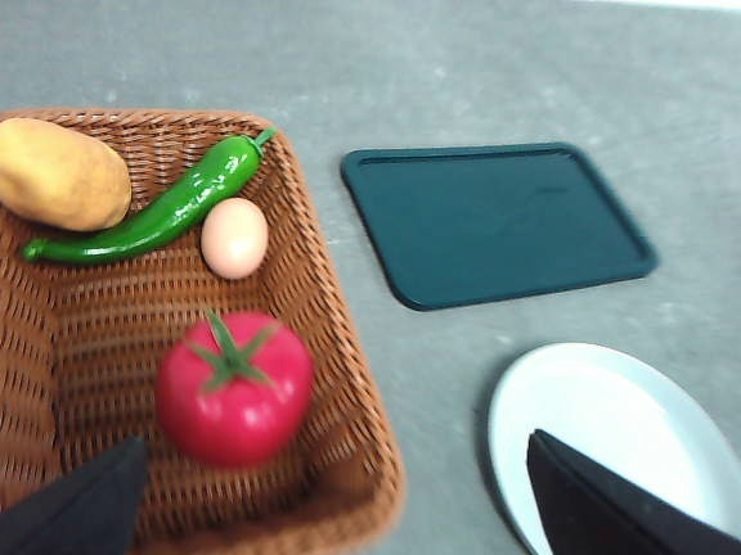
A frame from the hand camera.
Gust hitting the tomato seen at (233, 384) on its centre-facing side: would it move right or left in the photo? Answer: left
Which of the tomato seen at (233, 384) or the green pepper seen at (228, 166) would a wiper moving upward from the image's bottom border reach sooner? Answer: the tomato
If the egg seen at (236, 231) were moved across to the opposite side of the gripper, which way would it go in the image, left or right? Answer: right
